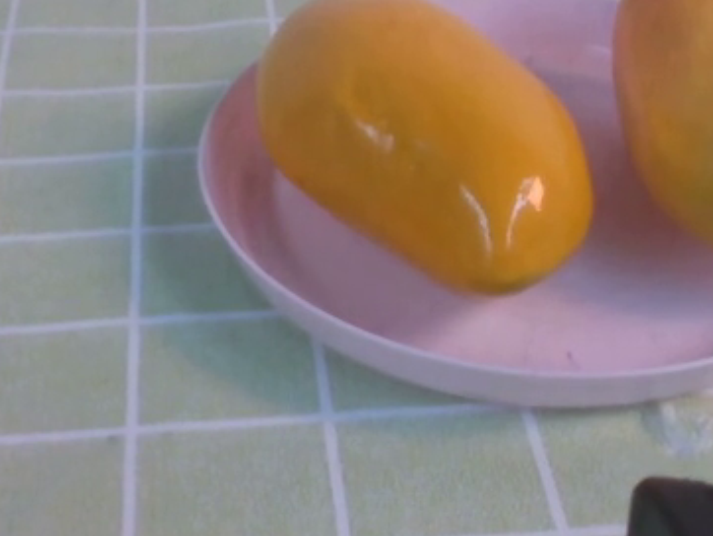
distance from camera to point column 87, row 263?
0.34 m
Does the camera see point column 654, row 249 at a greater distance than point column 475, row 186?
yes
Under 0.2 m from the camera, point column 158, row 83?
no
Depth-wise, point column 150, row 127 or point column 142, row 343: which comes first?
point column 142, row 343
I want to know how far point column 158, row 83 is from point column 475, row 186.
0.16 m
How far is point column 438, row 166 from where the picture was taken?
0.30 m
